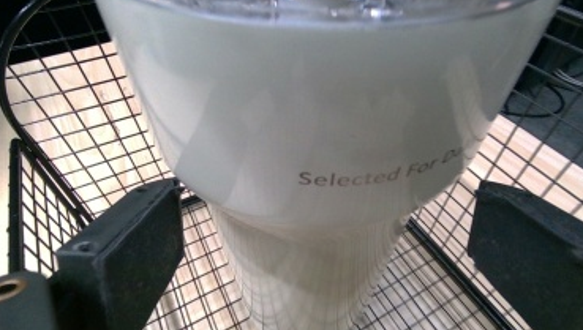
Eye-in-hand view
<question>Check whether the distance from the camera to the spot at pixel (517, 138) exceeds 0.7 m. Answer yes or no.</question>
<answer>no</answer>
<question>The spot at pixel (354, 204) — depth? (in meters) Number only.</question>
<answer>0.070</answer>
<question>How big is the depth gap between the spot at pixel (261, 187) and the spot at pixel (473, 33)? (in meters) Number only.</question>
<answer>0.021</answer>
